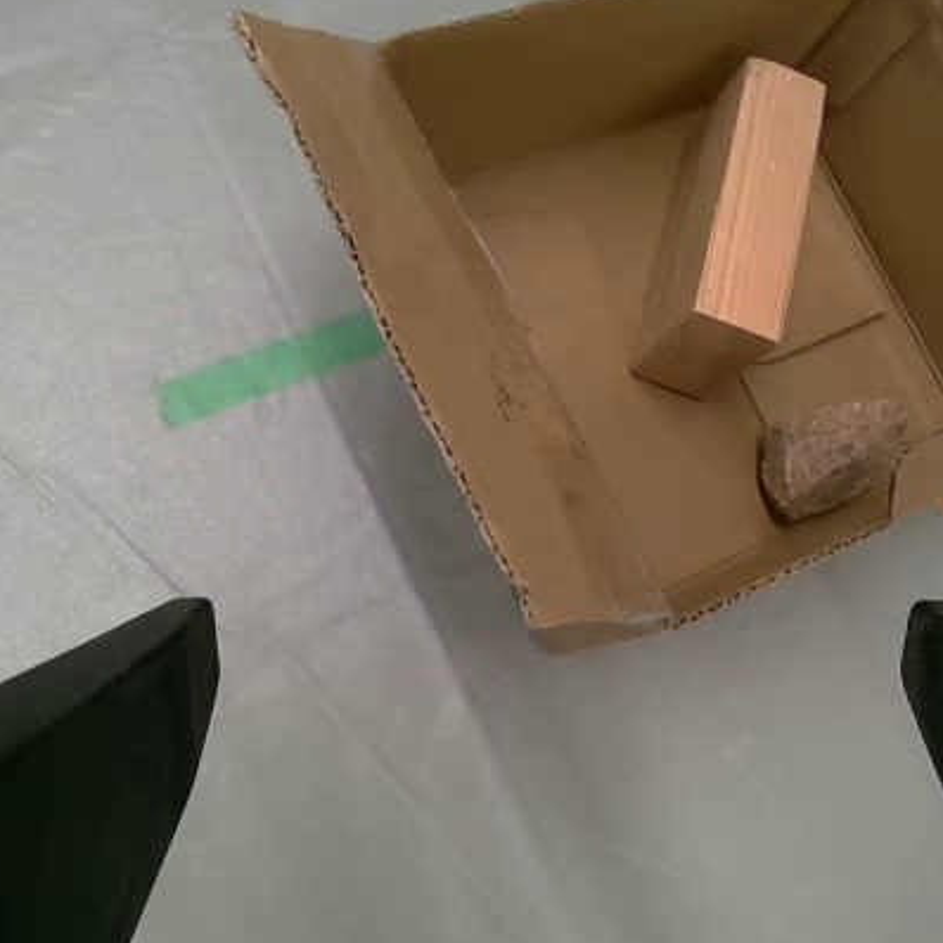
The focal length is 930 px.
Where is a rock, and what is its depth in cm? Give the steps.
Location: (823, 456)
Endpoints: (761, 481), (902, 433)
Span in pixels = √((902 − 761)² + (481 − 433)²) = 149 px
True span ≈ 6.5 cm
Depth = focal length × true span ÷ span in pixels = 930 × 6.5 ÷ 149 = 40.6 cm
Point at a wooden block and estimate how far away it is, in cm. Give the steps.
Location: (723, 276)
Endpoints: (692, 393), (784, 67)
Span in pixels = √((784 − 692)² + (393 − 67)²) = 339 px
True span ≈ 13.8 cm
Depth = focal length × true span ÷ span in pixels = 930 × 13.8 ÷ 339 = 37.9 cm
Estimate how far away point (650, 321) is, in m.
0.40
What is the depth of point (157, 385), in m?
0.36
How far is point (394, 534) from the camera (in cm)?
36.5
